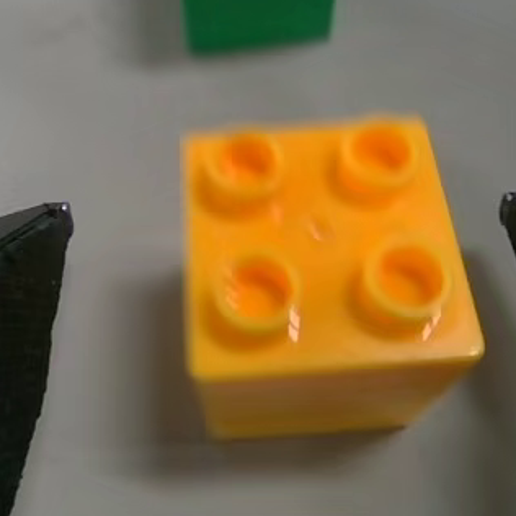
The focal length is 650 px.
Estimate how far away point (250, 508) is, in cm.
8.8
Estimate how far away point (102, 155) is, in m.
0.119
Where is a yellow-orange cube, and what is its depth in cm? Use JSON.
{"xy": [329, 275], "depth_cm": 7.8}
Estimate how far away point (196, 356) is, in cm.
7.2
